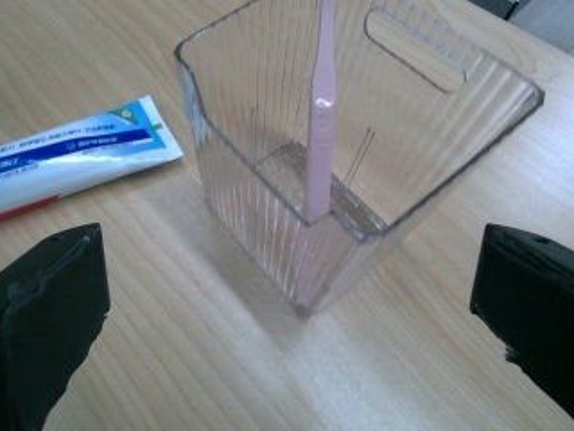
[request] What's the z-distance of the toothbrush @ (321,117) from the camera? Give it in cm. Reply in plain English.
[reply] The distance from the camera to the toothbrush @ (321,117) is 18.3 centimeters.
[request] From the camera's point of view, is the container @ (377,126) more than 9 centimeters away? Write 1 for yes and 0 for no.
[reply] 1
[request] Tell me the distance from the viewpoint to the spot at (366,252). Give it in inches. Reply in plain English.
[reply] Looking through the camera, the spot at (366,252) is about 5.4 inches away.
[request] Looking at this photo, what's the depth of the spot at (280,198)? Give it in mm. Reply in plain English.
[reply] From the viewpoint of this photo, the spot at (280,198) is 146 millimeters away.
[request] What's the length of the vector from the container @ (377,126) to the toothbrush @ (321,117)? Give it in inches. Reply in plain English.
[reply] The direct distance between the container @ (377,126) and the toothbrush @ (321,117) works out to 1.7 inches.
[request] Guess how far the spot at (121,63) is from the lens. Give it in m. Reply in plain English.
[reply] The distance between the lens and the spot at (121,63) is 0.293 meters.
